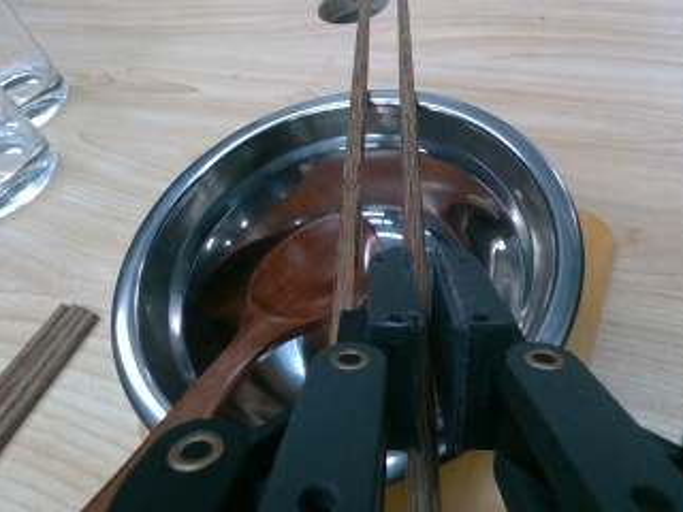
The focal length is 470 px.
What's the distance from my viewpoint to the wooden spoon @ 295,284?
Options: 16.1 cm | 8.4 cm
16.1 cm

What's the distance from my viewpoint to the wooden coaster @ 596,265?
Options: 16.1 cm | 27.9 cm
16.1 cm

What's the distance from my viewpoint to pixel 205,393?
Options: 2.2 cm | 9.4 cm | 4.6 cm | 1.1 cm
9.4 cm

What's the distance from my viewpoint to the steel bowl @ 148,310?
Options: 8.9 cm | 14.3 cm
14.3 cm

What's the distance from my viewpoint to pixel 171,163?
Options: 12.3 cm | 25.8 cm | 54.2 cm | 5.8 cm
25.8 cm

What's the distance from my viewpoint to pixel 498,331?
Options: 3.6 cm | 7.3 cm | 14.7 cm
7.3 cm

